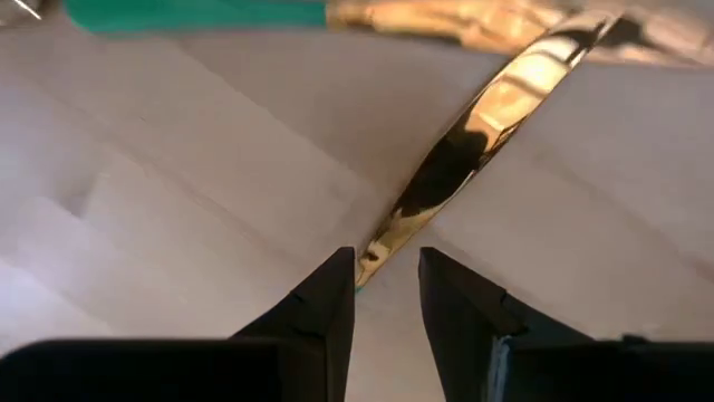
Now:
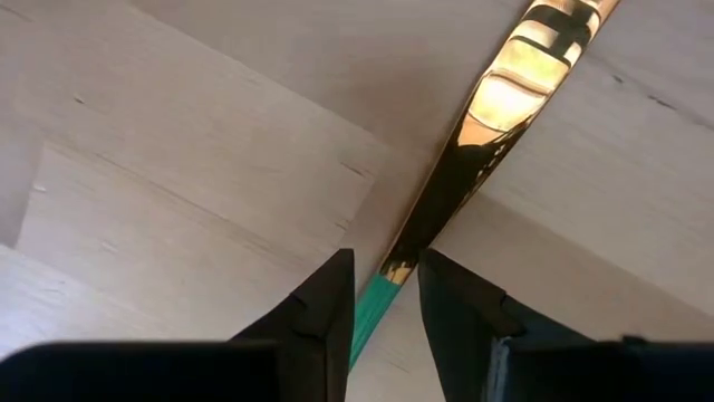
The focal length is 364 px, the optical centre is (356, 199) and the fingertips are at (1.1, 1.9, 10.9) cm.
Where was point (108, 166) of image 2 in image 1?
[154, 167]
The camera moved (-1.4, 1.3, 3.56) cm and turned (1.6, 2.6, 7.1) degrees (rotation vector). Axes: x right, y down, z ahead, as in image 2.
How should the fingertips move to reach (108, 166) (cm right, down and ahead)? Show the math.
Match in image 1: (154, 167)
Lens distortion: small
With the camera's turn undone = (154, 167) rotated by (-1.6, -2.6, -7.1) degrees = (130, 203)
Parallax in y = 203 - 166 = 37 px
Pixels from centre = 203 - 199 = 4 px
Depth = (focal length * move down - pixels from centre * move ahead) / parallax = (364 * 1.3 - 4 * 3.56) / 37 = (473.2 - 14.24) / 37 = 458.96 / 37 = 12.4 cm
Right of the camera ≈ -8.6 cm
Down from the camera ≈ -1.1 cm
From the fingertips = (right, down, depth) - fingertips = (-8.6, -1.1, 12.4) - (1.1, 1.9, 10.9) = (-9.7, -3.0, 1.5) cm
Would the fingertips close on that exact spot? no
